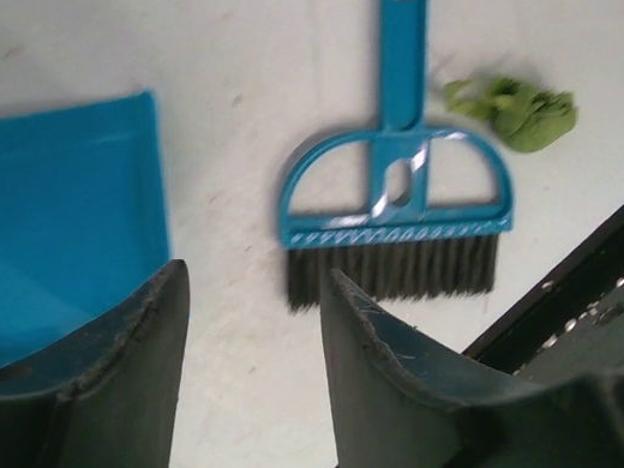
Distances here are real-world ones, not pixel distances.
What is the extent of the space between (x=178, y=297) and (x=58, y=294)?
11.9cm

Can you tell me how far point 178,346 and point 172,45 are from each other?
12.7cm

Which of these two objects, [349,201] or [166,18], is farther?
[349,201]

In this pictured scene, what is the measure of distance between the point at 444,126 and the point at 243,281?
0.112 metres

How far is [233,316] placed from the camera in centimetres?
23.8

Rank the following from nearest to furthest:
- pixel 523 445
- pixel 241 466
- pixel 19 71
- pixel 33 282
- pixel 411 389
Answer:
1. pixel 523 445
2. pixel 411 389
3. pixel 19 71
4. pixel 33 282
5. pixel 241 466

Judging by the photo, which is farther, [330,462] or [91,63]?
[330,462]

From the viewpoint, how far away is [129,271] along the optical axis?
22.1cm

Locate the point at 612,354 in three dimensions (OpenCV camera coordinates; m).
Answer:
(0.155, 0.062, 0.287)

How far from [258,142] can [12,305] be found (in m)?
0.130

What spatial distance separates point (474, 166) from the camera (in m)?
0.242

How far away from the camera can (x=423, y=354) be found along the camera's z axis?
0.283 feet

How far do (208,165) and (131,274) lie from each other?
5.9 centimetres

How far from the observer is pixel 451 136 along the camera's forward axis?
0.232m

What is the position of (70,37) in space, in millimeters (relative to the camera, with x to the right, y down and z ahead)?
(-94, -77, 189)

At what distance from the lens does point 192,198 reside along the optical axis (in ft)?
0.717

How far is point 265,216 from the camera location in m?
0.228

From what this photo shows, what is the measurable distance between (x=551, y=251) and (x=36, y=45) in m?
0.249

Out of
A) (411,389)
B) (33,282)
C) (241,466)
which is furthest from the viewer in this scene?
(241,466)

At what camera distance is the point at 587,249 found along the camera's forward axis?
27.2 centimetres

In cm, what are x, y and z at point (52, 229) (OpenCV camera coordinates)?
(-11.1, -0.2, 20.8)

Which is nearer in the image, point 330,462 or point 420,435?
point 420,435

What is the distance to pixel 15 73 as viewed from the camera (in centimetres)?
18.9
